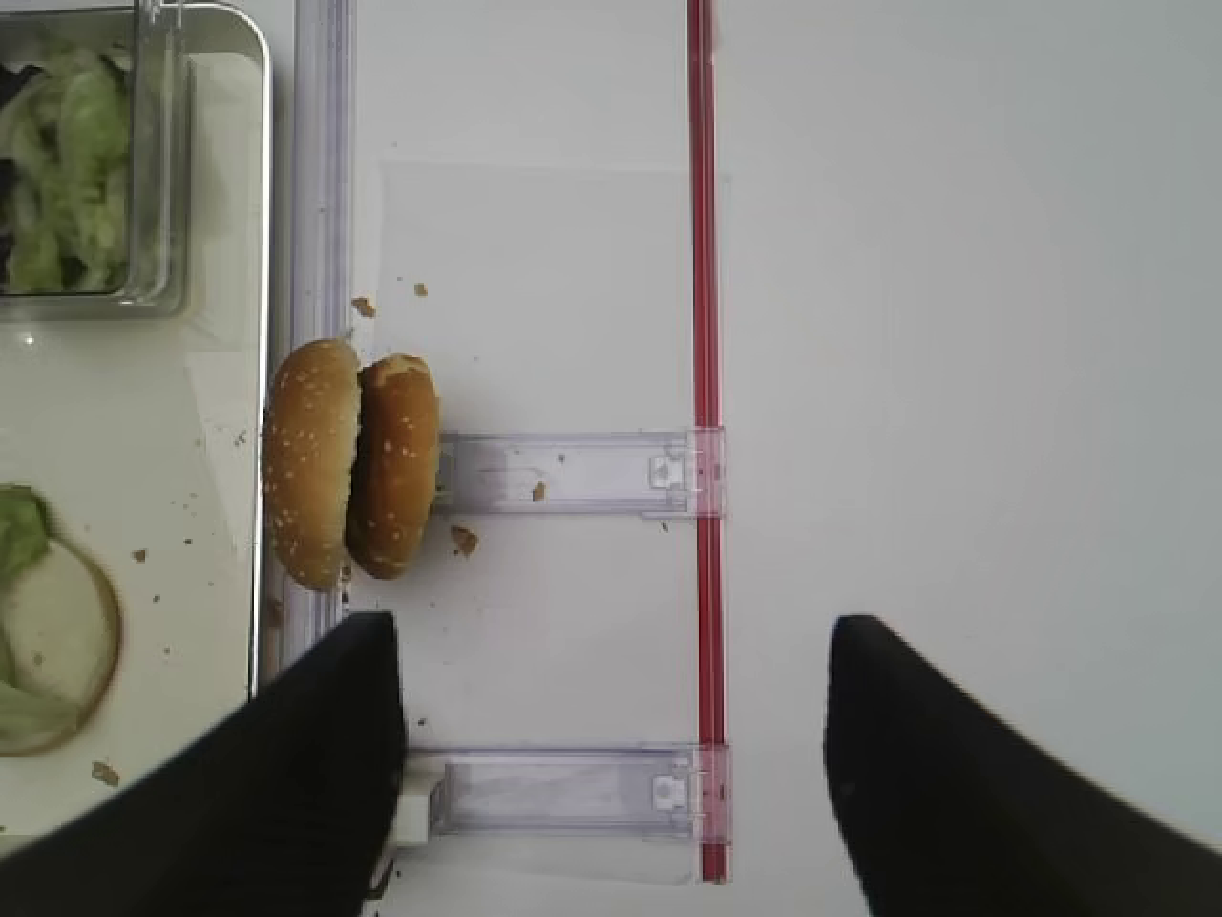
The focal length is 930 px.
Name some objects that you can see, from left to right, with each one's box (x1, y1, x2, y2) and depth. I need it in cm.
clear plastic container: [0, 0, 189, 321]; 38.3 cm
white tray: [0, 4, 273, 841]; 41.0 cm
green lettuce: [0, 46, 130, 294]; 38.7 cm
green lettuce: [0, 485, 78, 737]; 39.0 cm
round bread bun: [262, 338, 361, 590]; 30.9 cm
clear plastic strip: [281, 0, 355, 665]; 41.8 cm
round bread bun: [346, 353, 439, 579]; 32.3 cm
clear plastic strip: [409, 745, 729, 842]; 38.7 cm
clear plastic strip: [435, 430, 724, 520]; 40.2 cm
red strip: [687, 0, 727, 883]; 42.0 cm

